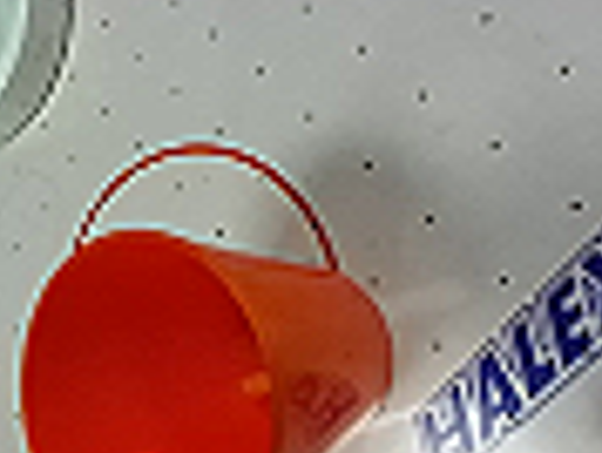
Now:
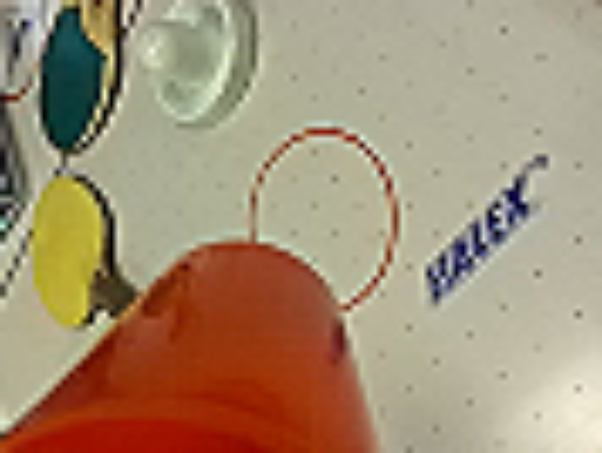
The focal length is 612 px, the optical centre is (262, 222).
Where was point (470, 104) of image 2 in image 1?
[491, 83]
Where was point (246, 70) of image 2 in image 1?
[56, 48]
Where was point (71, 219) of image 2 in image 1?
out of view
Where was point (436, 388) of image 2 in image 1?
out of view
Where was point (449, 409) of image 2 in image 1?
out of view
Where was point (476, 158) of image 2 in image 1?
[514, 188]
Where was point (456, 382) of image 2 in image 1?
out of view
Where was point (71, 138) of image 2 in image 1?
out of view
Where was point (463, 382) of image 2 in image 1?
out of view
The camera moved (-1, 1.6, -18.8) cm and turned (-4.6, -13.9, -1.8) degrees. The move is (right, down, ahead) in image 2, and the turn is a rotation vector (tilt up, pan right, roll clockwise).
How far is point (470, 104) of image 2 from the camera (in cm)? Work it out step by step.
In image 1: (491, 83)
Lens distortion: small
Corrected for the turn = (491, 83) rotated by (4.6, 13.9, 1.8) degrees = (696, 18)
Parallax in x = 696 − 470 = 226 px
Pixels from centre = 696 − 262 = 434 px
Depth = (focal length × move right − pixels from centre × move ahead) ÷ parallax = (612 × (-1) − 434 × (-18.8)) ÷ 226 = (-612 − (-8159.2)) ÷ 226 = 7547.2 ÷ 226 = 33.4 cm
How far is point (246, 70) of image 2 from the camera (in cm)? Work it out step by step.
In image 1: (56, 48)
Lens distortion: small
Corrected for the turn = (56, 48) rotated by (4.6, 13.9, 1.8) degrees = (215, -1)
Parallax in y = -1 − 70 = -71 px
Pixels from centre = -1 − 222 = -223 px
Depth = (focal length × move down − pixels from centre × move ahead) ÷ parallax = (612 × 1.6 − (-223) × (-18.8)) ÷ (-71) = (979.2 − 4192.4) ÷ (-71) = -3213.2 ÷ (-71) = 45.3 cm
